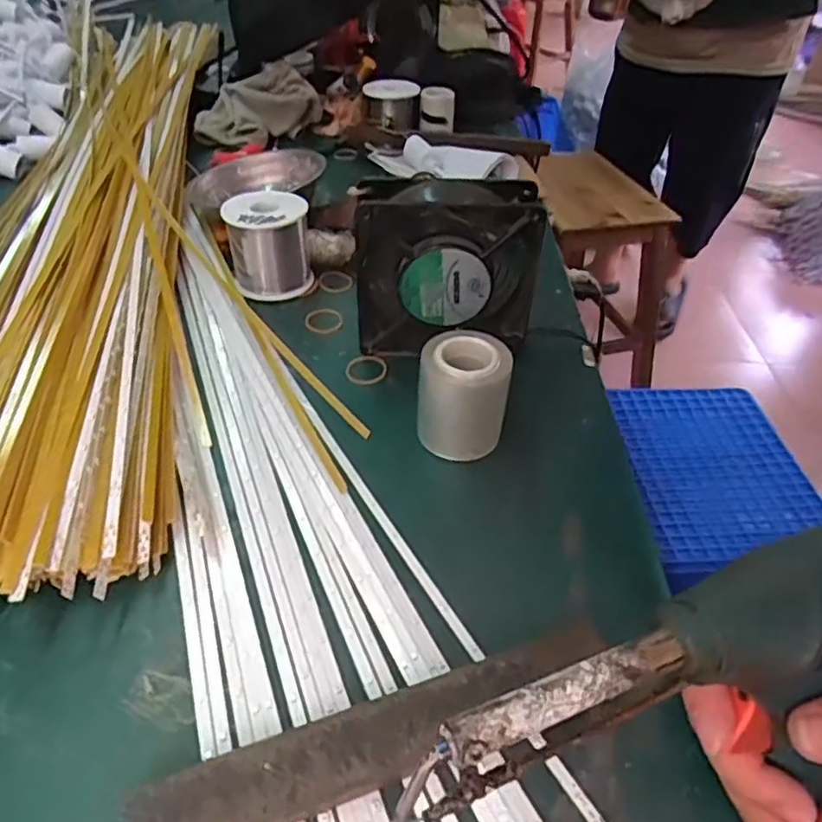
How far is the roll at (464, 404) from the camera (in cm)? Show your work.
Opposite edges: (464, 330), (464, 462)
Physical size ~ 8.1 cm
Size in pixels = 462 - 330 = 132 px
Focal length ~ 630 px
Distance from the camera = focal length * physical size / size in pixels = 630 * 8.1 / 132 = 38.7 cm
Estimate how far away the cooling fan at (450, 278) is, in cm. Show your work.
Opposite edges: (353, 262), (539, 262)
Physical size ~ 13.0 cm
Size in pixels = 539 - 353 = 186 px
Distance from the camera = focal length * physical size / size in pixels = 630 * 13.0 / 186 = 44.0 cm
